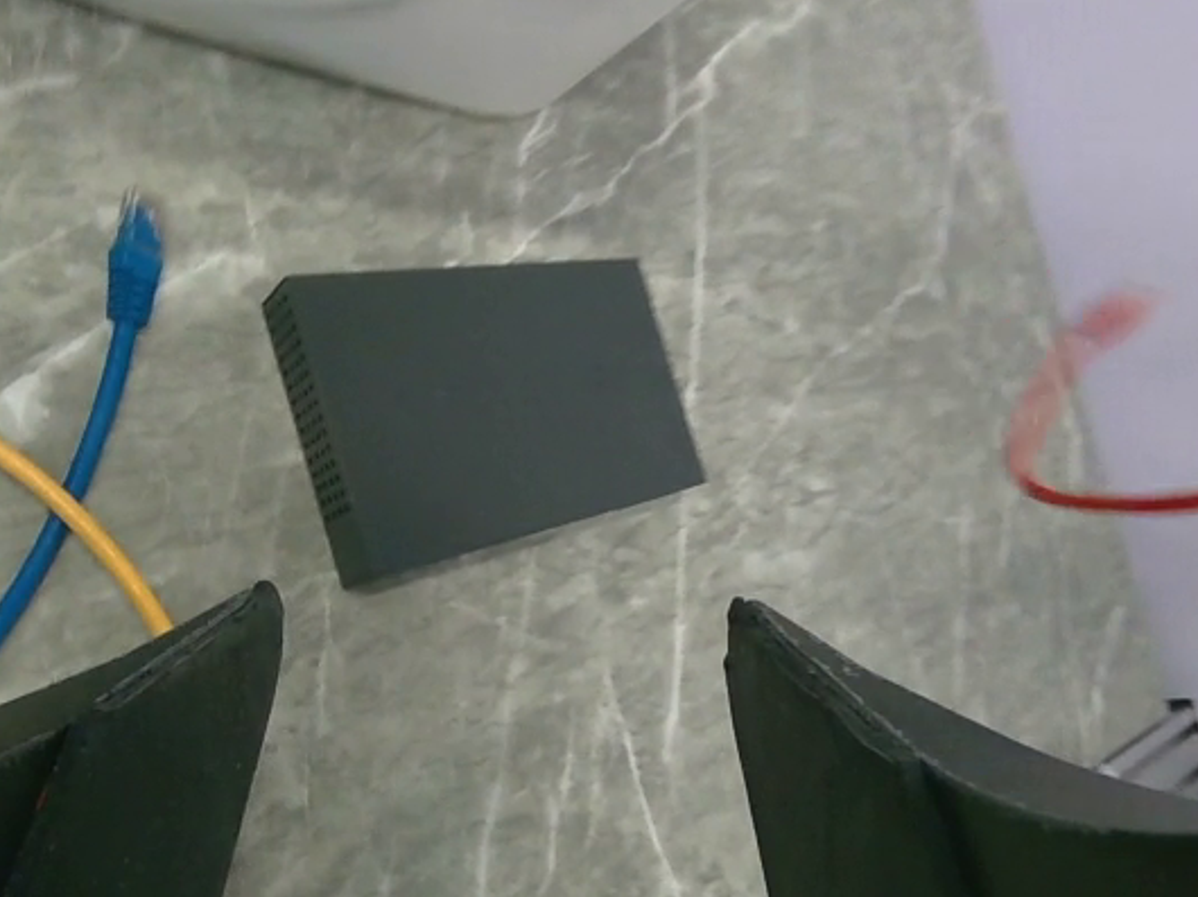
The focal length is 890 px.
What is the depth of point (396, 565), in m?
0.278
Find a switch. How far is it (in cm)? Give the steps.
Position in the image: (487, 410)
Edge pixels: (441, 270), (525, 535)
Size in pixels = sqrt((525 - 441)^2 + (535 - 270)^2) = 278 px
Actual size: about 9.8 cm
Distance = focal length * actual size / size in pixels = 890 * 9.8 / 278 = 31.4 cm
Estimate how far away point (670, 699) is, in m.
0.366
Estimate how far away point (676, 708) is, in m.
0.367
